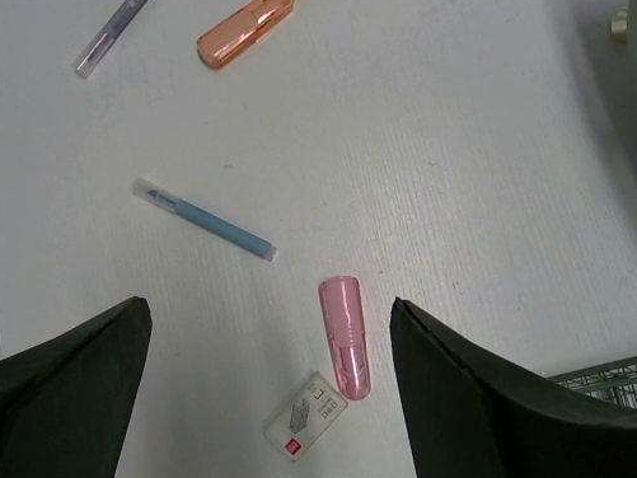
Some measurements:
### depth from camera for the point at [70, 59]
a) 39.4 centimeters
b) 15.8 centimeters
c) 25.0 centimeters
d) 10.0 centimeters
a)

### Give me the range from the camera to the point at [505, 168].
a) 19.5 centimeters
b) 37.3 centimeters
b)

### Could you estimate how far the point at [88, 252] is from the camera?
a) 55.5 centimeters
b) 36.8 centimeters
b)

